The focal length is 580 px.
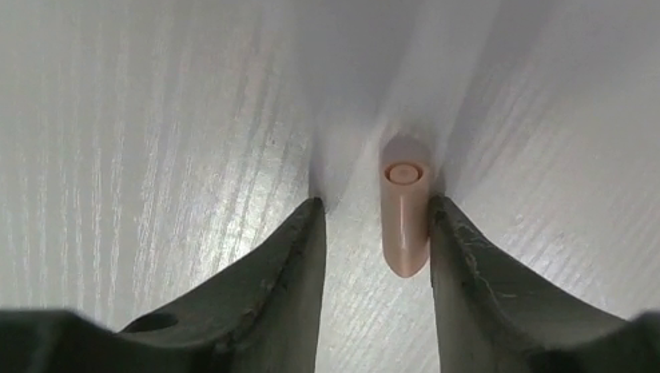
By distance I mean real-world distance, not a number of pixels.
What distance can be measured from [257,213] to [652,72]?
10.1 cm

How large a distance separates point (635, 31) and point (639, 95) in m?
0.017

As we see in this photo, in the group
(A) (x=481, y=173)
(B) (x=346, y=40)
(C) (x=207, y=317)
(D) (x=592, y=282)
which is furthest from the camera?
(D) (x=592, y=282)

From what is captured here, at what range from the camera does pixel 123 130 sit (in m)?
0.139

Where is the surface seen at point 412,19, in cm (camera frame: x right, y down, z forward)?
(1.7, -3.4, 11.4)

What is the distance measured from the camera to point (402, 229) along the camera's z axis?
14.6cm

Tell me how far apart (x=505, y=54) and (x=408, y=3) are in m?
0.024

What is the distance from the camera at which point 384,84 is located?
12.5 centimetres

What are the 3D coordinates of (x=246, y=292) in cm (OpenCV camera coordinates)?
(-1.2, 1.5, 8.8)

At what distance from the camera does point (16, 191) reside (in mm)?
154

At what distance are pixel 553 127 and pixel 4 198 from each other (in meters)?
0.139

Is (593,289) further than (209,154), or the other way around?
(593,289)

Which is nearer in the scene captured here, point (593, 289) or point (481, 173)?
point (481, 173)

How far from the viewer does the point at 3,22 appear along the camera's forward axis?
12.2 centimetres

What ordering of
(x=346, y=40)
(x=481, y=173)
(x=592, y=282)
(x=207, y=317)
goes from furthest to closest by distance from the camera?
1. (x=592, y=282)
2. (x=481, y=173)
3. (x=346, y=40)
4. (x=207, y=317)

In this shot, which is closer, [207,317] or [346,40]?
[207,317]

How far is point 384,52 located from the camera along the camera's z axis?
119 mm

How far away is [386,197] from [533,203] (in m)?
0.039

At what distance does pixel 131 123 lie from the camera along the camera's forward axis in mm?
137

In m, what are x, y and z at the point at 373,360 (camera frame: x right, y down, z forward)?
(0.015, 0.058, 0.196)

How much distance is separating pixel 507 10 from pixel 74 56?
9.2 cm

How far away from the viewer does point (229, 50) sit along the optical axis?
122 mm

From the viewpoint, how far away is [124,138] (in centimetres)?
14.0
